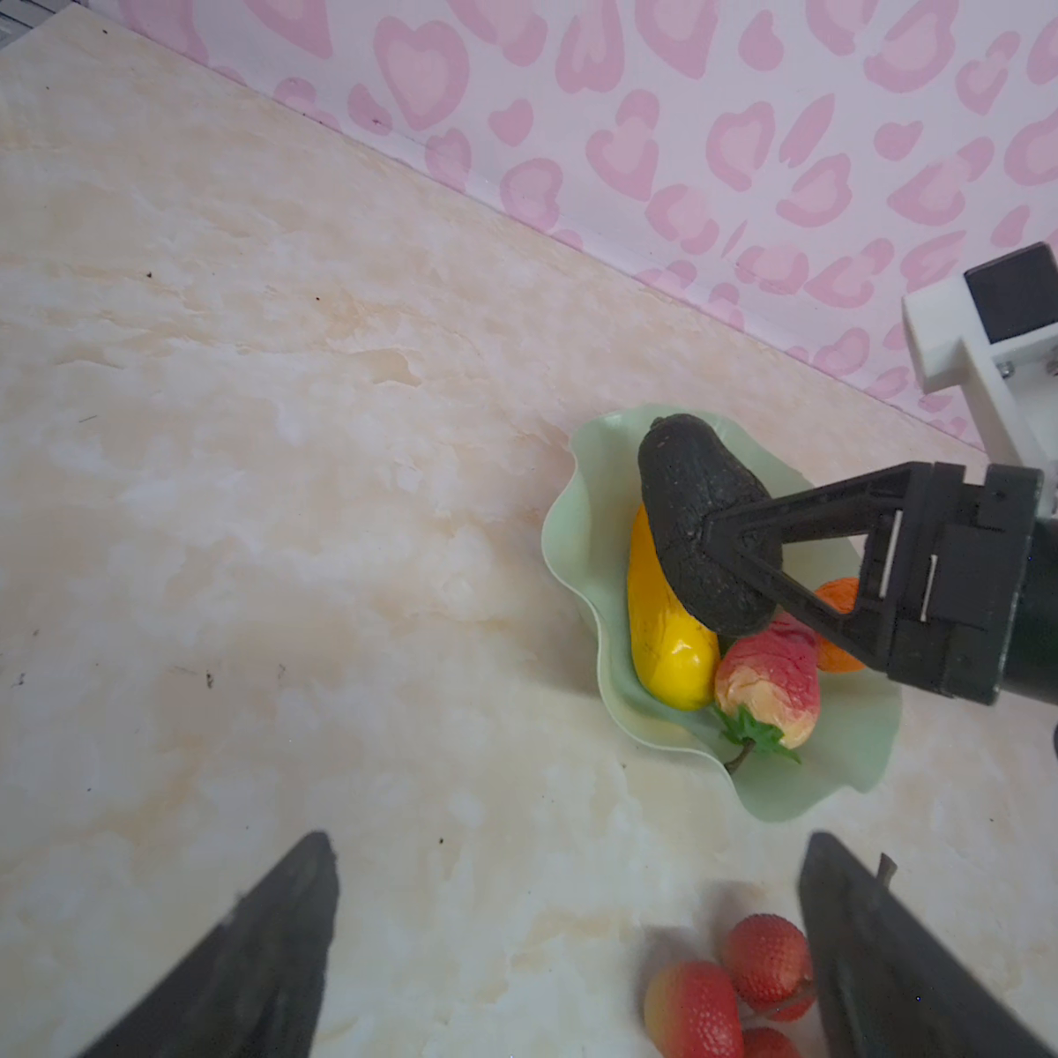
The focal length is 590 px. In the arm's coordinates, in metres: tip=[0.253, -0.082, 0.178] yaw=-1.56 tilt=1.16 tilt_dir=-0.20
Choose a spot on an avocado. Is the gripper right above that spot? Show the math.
Avocado: at (699, 521)
Spot straight below the gripper: (354, 949)
Error right in the image ≈ 0.098 m
Error up in the image ≈ 0.142 m
Image right, in the arm's axes = (cos(yaw), sin(yaw)) = (cos(-1.56), sin(-1.56)) = (0.011, -1.000)
Image up, in the arm's axes = (-sin(yaw), cos(yaw)) = (1.000, 0.011)
Move = error right * image right + error up * image up = 0.098 * (0.011, -1.000) + 0.142 * (1.000, 0.011) = (0.143, -0.096) m
Goal = tip + move = (0.253, -0.082) + (0.143, -0.096) = (0.396, -0.178) m
Distance to move = sqrt(0.143^2 + (-0.096)^2) = 0.172 m
Lined up (within 0.02 m)? 0.172 >= 0.02, so no
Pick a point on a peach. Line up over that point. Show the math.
Peach: at (770, 677)
Spot straight below the gripper: (354, 949)
Error right in the image ≈ 0.160 m
Error up in the image ≈ 0.101 m
Image right, in the arm's axes = (cos(yaw), sin(yaw)) = (cos(-1.56), sin(-1.56)) = (0.011, -1.000)
Image up, in the arm's axes = (-sin(yaw), cos(yaw)) = (1.000, 0.011)
Move = error right * image right + error up * image up = 0.160 * (0.011, -1.000) + 0.101 * (1.000, 0.011) = (0.103, -0.159) m
Goal = tip + move = (0.253, -0.082) + (0.103, -0.159) = (0.356, -0.241) m
Distance to move = sqrt(0.103^2 + (-0.159)^2) = 0.189 m
Lined up already (within 0.02 m)? 0.189 >= 0.02, so no
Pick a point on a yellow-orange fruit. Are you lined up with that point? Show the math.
Yellow-orange fruit: at (663, 640)
Spot straight below the gripper: (354, 949)
Error right in the image ≈ 0.122 m
Error up in the image ≈ 0.125 m
Image right, in the arm's axes = (cos(yaw), sin(yaw)) = (cos(-1.56), sin(-1.56)) = (0.011, -1.000)
Image up, in the arm's axes = (-sin(yaw), cos(yaw)) = (1.000, 0.011)
Move = error right * image right + error up * image up = 0.122 * (0.011, -1.000) + 0.125 * (1.000, 0.011) = (0.126, -0.121) m
Goal = tip + move = (0.253, -0.082) + (0.126, -0.121) = (0.379, -0.203) m
Distance to move = sqrt(0.126^2 + (-0.121)^2) = 0.175 m
Lined up (within 0.02 m)? 0.175 >= 0.02, so no
